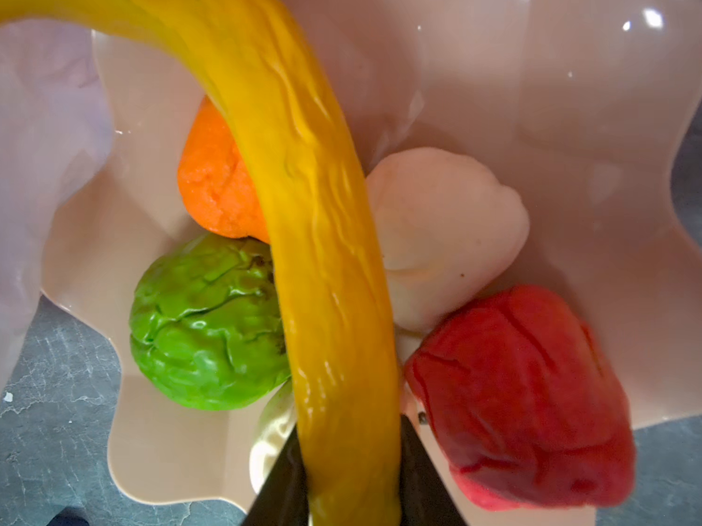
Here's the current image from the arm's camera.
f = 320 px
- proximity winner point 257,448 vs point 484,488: point 484,488
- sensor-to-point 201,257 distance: 4.8in
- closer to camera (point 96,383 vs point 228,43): point 228,43
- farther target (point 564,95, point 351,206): point 564,95
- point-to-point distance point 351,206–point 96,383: 9.9in
